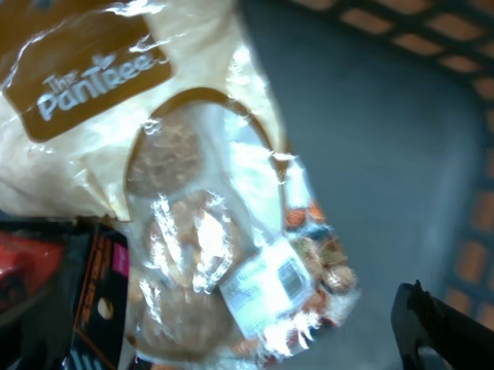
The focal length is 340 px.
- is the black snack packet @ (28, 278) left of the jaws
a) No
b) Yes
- b
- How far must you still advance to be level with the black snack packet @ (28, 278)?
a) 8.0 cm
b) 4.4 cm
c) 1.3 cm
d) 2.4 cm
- b
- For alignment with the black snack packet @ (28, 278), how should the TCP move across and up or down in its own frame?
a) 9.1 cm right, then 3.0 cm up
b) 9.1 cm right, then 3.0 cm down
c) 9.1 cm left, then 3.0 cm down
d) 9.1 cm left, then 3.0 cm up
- c
